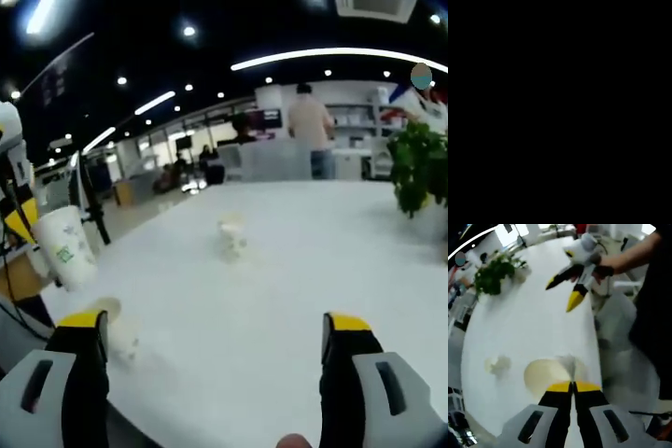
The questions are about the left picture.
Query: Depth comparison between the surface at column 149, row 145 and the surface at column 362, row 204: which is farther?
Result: surface at column 149, row 145
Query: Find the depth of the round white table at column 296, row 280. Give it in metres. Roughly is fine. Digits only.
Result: 0.4
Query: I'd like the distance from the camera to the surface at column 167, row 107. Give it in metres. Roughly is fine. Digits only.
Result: 5.2
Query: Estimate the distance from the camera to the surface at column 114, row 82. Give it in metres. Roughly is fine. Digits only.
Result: 2.7
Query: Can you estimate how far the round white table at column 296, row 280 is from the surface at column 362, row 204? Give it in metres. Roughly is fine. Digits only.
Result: 0.5
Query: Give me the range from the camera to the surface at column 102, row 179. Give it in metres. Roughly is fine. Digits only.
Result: 5.1
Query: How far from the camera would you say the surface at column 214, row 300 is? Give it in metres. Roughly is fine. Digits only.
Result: 0.3
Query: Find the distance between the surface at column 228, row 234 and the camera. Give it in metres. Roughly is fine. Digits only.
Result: 0.4
